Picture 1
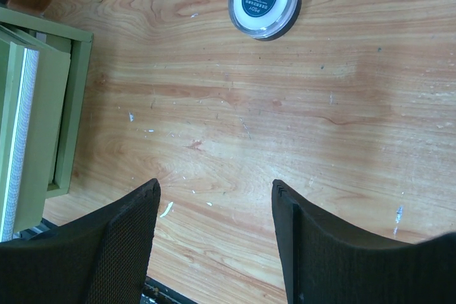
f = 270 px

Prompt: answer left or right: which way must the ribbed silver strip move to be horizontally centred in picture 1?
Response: right

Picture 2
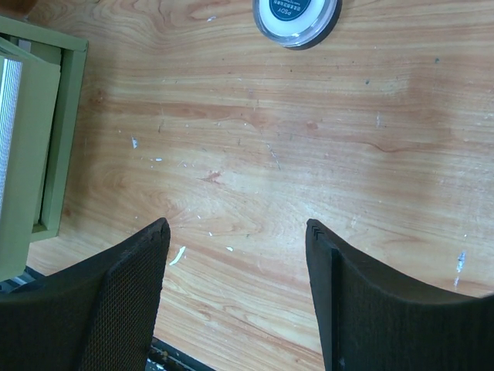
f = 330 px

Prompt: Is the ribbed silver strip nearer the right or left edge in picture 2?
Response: left

